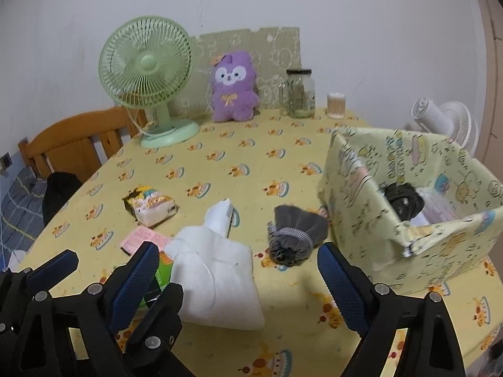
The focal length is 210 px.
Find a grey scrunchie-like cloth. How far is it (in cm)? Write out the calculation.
Pixel: (298, 231)
Opposite edges: (284, 265), (304, 210)
Size in the image = sqrt((304 - 284)^2 + (265 - 210)^2) = 59 px
True size: about 5.6 cm
Depth = focal length * true size / size in the image = 210 * 5.6 / 59 = 19.9 cm
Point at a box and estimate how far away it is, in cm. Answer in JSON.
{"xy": [398, 254], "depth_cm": 9.0}
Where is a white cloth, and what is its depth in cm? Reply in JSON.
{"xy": [213, 267], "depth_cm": 16.0}
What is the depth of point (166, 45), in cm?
37.0
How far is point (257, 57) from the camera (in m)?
0.587
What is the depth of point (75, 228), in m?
0.274
